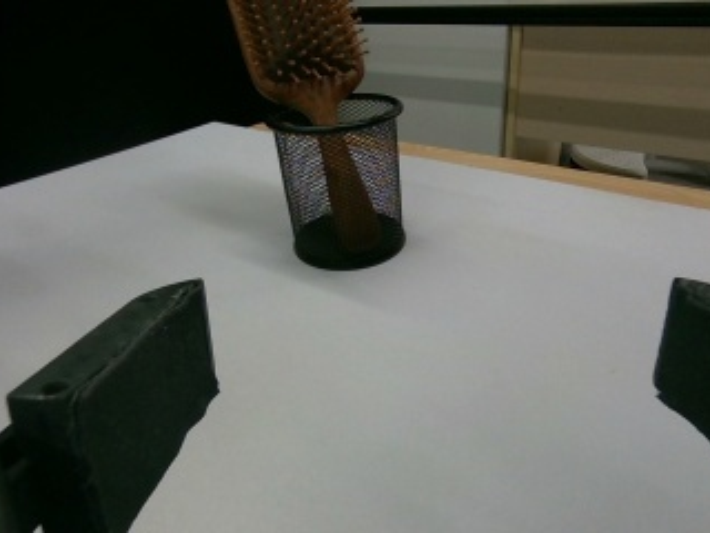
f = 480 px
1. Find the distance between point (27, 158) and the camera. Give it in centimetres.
About 95.2 centimetres
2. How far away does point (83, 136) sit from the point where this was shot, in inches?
About 40.2 inches
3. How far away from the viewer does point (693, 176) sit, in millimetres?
About 1775 millimetres
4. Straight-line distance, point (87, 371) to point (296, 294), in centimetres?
About 24.9 centimetres
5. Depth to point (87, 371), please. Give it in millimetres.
About 64 millimetres
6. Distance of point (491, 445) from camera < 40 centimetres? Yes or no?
Yes
